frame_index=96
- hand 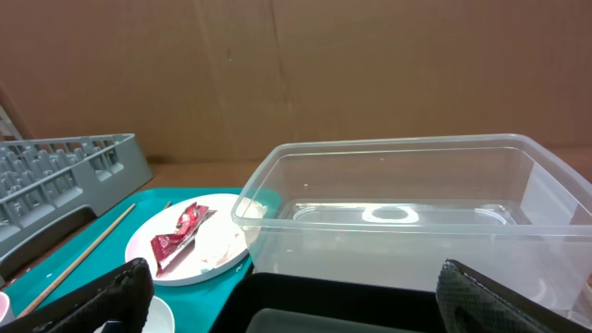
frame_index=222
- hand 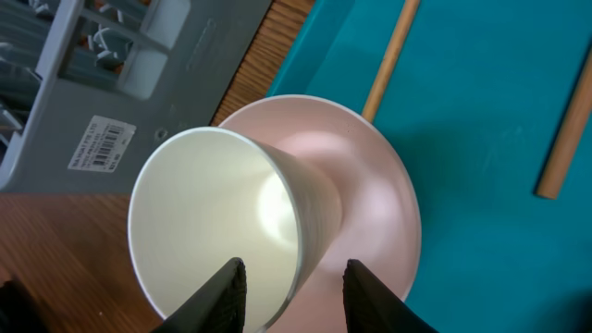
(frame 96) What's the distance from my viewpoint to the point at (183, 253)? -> 38.2 cm
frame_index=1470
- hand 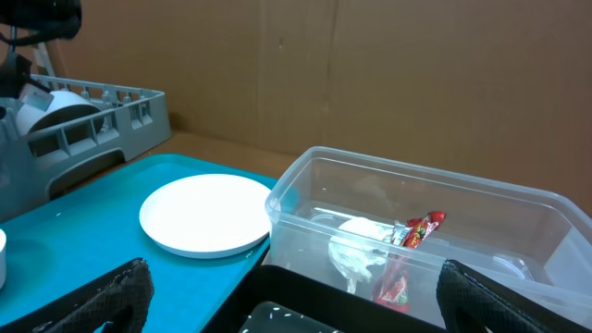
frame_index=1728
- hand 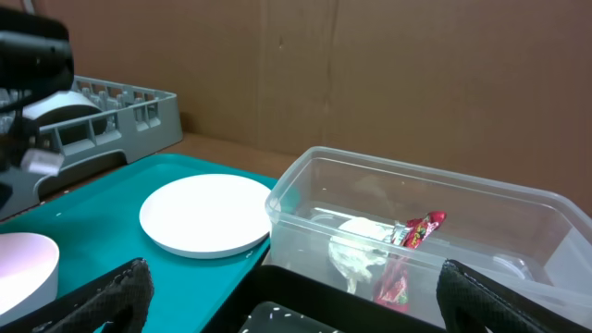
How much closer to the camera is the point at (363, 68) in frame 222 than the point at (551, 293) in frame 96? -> 7.3 cm
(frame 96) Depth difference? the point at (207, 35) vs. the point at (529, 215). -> 24.2 cm
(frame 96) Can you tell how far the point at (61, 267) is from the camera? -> 41.4 cm
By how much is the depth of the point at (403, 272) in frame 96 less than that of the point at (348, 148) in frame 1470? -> 35.8 cm
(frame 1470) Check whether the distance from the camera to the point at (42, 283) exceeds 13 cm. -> yes
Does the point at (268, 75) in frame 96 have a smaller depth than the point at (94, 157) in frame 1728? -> no
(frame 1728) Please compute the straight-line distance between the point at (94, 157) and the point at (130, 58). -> 35.1 cm
